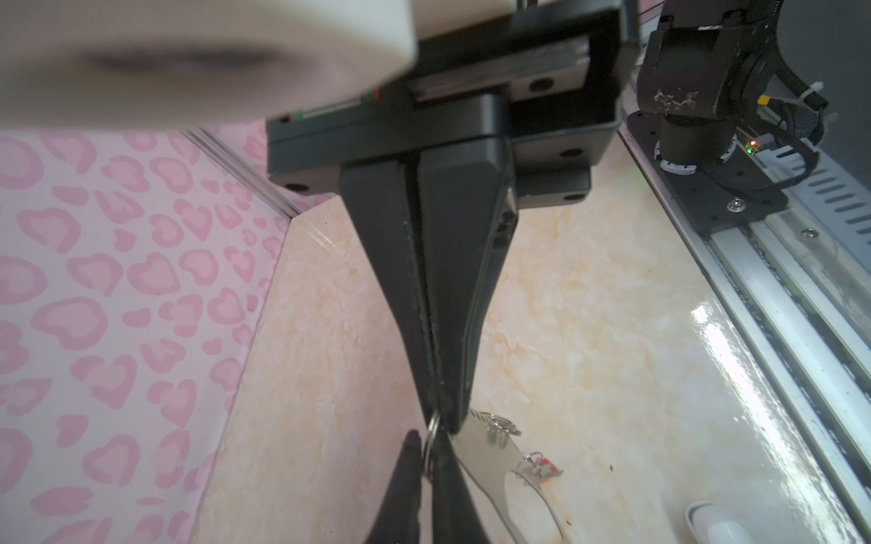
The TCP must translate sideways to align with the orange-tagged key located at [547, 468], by 11.8 cm to the right.
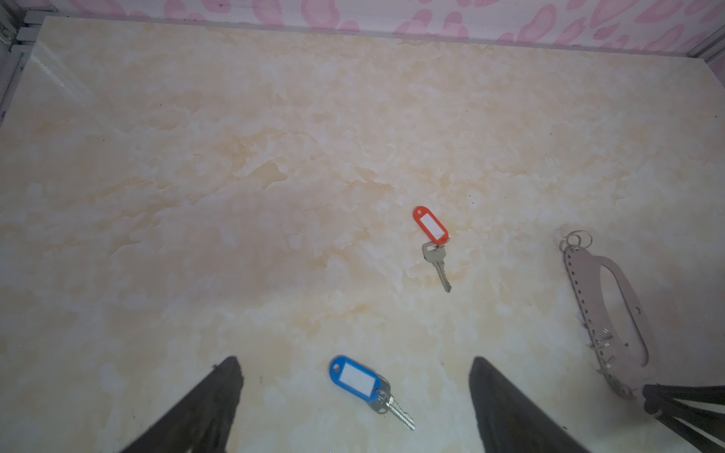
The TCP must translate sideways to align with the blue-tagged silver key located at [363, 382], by 1.2 cm to the right.
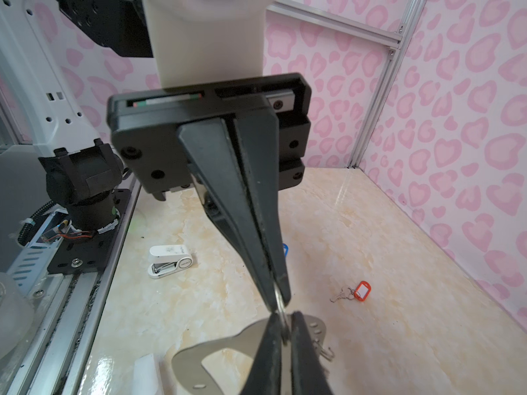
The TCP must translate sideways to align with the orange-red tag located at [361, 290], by 14.5 cm to the right.
